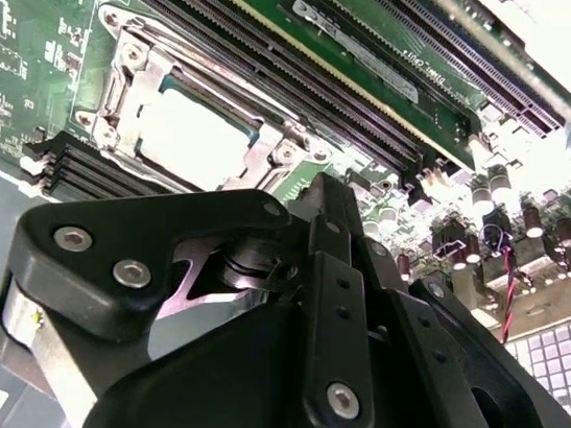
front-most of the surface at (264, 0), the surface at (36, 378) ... the surface at (36, 378)
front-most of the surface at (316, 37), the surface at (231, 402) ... the surface at (231, 402)
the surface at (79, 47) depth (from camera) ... 16.7 centimetres
